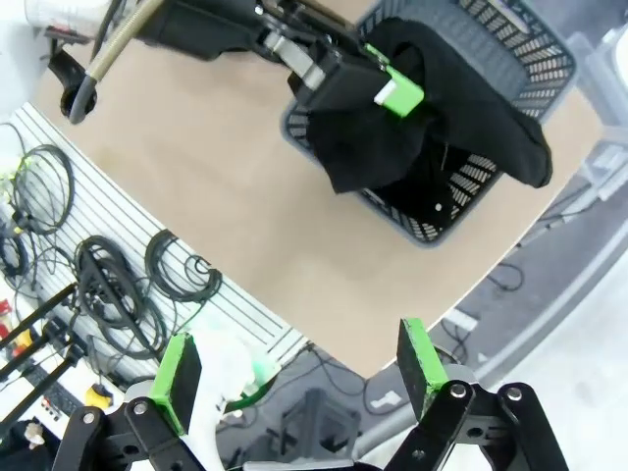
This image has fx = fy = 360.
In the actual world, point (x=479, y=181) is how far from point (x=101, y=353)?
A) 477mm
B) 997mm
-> B
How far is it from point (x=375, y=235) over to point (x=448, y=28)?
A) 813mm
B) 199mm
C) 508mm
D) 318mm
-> D
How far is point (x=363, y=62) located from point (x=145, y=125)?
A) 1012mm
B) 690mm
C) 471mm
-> C
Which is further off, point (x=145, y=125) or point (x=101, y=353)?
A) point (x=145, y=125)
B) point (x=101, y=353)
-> B
